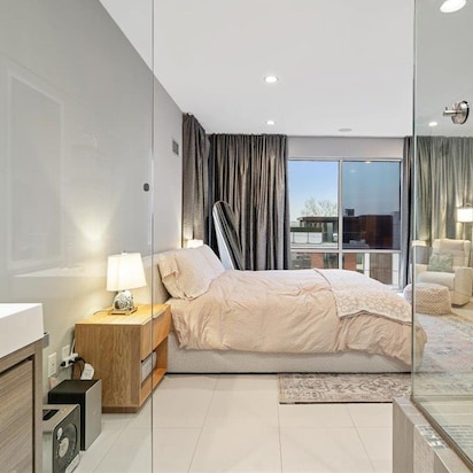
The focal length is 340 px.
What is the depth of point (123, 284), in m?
2.131
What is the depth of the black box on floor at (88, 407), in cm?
172.1
